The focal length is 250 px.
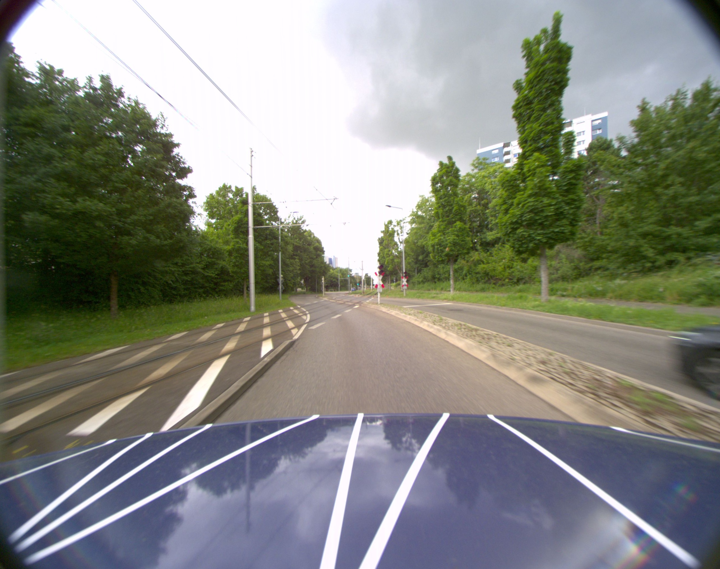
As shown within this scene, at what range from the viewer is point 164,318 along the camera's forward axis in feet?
42.5

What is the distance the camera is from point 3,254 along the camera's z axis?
10937 millimetres

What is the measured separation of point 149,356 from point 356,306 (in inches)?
606

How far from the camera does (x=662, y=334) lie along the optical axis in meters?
6.33

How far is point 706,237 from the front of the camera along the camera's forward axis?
13.5 metres

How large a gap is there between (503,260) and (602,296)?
32.5ft

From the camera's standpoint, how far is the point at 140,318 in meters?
12.4

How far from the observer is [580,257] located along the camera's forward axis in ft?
58.6

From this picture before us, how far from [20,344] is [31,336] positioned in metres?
3.00

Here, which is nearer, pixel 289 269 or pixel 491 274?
pixel 491 274

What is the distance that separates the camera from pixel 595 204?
30.9 meters

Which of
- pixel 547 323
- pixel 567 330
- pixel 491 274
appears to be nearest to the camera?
pixel 567 330

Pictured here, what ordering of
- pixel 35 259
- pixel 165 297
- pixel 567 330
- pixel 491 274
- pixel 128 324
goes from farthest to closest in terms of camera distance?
pixel 491 274
pixel 165 297
pixel 35 259
pixel 128 324
pixel 567 330

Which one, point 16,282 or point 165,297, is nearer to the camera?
point 16,282

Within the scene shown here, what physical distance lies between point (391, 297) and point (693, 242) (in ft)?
71.4

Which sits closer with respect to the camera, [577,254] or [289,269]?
[577,254]

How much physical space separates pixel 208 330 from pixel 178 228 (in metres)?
5.01

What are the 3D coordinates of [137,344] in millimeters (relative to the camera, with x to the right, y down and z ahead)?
(-6976, 1772, 7873)

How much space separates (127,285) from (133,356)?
1265cm

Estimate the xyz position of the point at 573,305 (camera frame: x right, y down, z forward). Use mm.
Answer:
(8857, 771, 10545)

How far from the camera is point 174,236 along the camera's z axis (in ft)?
38.6

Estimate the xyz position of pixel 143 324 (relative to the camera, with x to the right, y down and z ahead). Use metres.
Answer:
(-9.40, 1.60, 10.89)

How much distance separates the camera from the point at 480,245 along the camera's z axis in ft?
94.2
